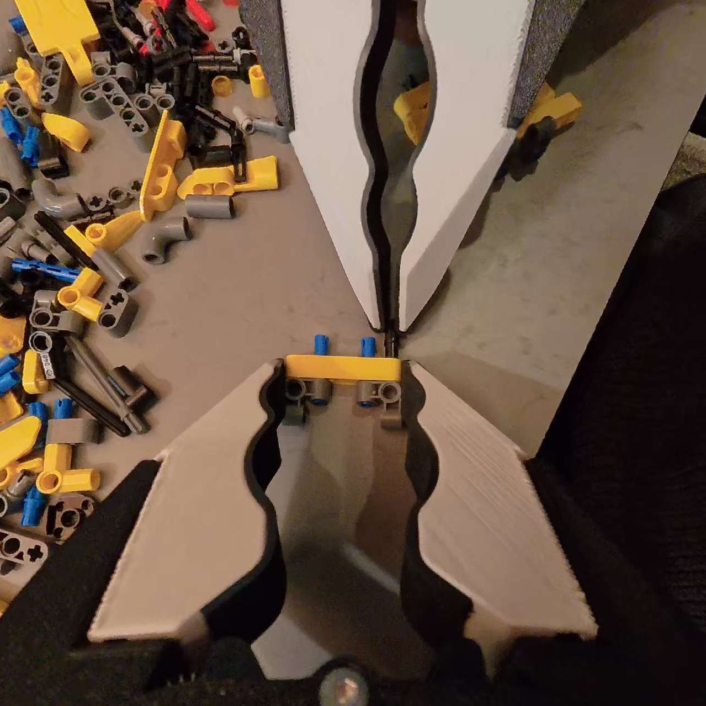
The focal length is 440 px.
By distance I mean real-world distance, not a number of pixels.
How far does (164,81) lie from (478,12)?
13.9 cm

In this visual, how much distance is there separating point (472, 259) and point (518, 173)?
0.141ft

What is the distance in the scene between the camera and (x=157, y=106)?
7.26 inches

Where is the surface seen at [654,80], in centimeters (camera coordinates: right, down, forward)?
(12.6, -11.1, 20.5)

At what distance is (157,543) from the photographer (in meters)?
0.07

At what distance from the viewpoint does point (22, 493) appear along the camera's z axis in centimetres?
13.2

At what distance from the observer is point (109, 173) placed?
18.3 centimetres

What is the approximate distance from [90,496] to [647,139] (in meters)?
0.25

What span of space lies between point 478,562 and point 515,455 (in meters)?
0.03

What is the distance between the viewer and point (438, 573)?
66 millimetres

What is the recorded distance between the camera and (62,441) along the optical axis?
13.8 cm

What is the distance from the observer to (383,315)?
15.5 centimetres

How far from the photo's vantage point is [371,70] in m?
0.13

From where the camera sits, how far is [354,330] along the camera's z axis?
0.16 meters

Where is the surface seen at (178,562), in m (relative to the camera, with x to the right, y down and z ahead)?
(-0.028, 0.034, 0.067)

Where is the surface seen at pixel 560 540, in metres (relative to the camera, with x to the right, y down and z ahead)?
(0.035, 0.032, 0.073)
